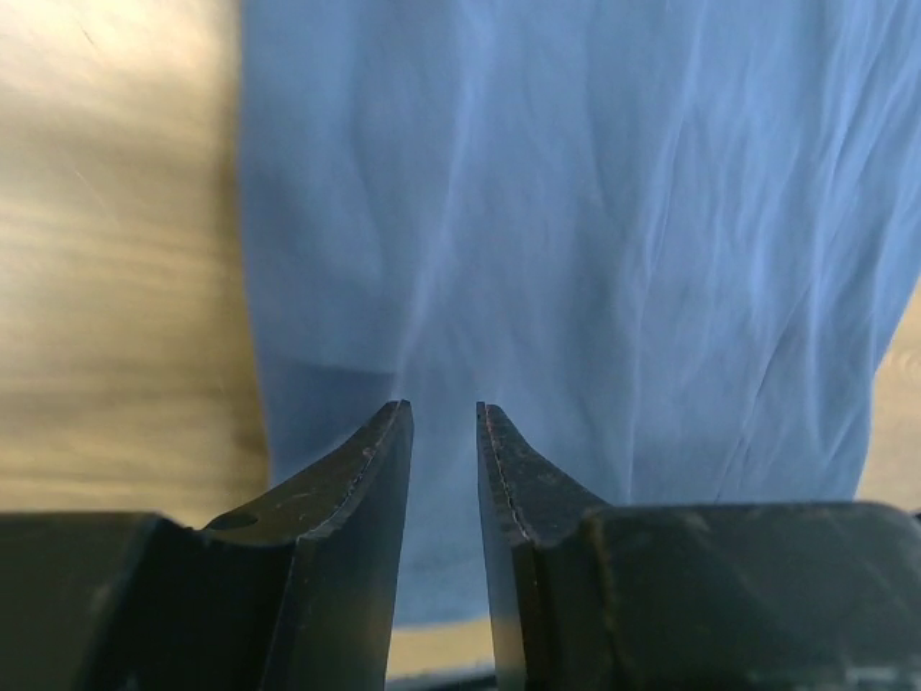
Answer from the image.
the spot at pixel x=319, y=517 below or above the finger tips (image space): below
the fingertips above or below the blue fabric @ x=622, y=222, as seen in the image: below
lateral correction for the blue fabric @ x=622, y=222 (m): 0.061 right
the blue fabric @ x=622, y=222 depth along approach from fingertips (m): 0.076
